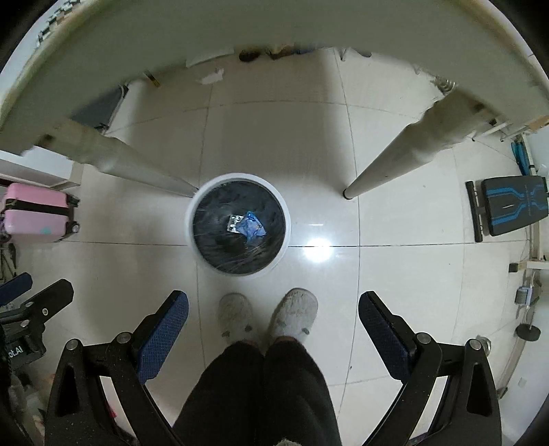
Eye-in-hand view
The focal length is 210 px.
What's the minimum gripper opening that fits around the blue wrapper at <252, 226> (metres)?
0.068m

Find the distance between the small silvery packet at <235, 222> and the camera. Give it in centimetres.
66.3cm

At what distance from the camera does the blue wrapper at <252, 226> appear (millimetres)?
640mm

